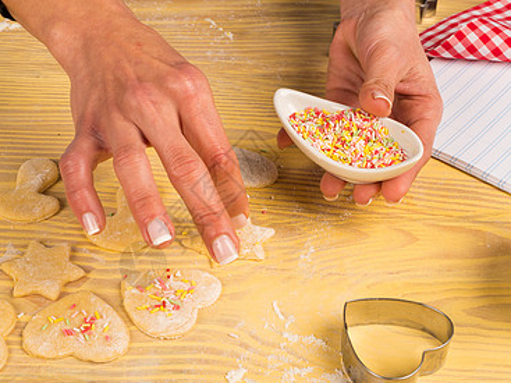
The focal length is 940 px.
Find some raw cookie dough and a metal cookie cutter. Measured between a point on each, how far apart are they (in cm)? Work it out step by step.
Raw cookie dough: at (77, 330), depth ≈ 63.7 cm
Metal cookie cutter: at (396, 318), depth ≈ 63.7 cm
Gap in the image plane ≈ 21.7 cm
Depth gap = 63.7 - 63.7 = 0.0 cm
Distance = √(gap in the image plane² + depth gap²) = √(21.7² + 0.0²) = 21.7 cm
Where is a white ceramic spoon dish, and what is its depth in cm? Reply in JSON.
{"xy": [337, 167], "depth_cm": 67.1}
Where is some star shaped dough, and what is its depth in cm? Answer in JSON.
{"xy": [42, 270], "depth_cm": 67.7}
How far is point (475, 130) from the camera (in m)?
0.779
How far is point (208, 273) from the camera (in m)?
0.676
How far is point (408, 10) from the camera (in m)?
0.768
